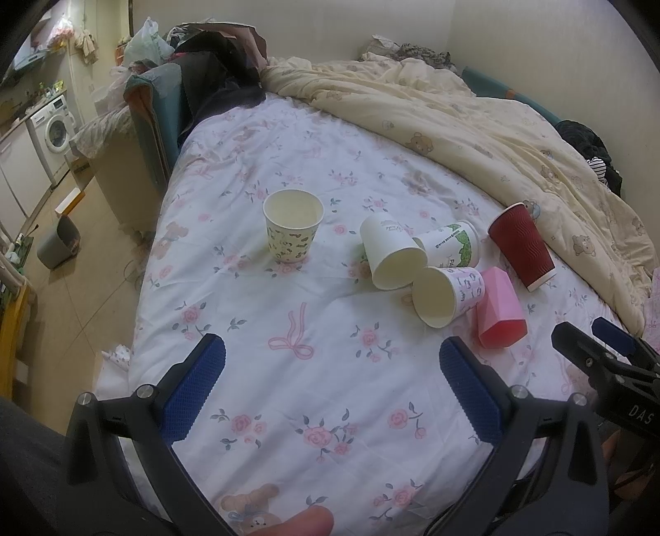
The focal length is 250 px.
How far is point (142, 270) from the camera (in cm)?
79.9
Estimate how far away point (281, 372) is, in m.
0.228
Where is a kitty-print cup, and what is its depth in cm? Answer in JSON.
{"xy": [294, 212], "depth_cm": 28.0}
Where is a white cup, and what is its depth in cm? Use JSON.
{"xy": [395, 257], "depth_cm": 26.9}
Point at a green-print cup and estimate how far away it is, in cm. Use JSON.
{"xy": [450, 246], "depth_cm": 28.9}
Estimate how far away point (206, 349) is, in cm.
9.2
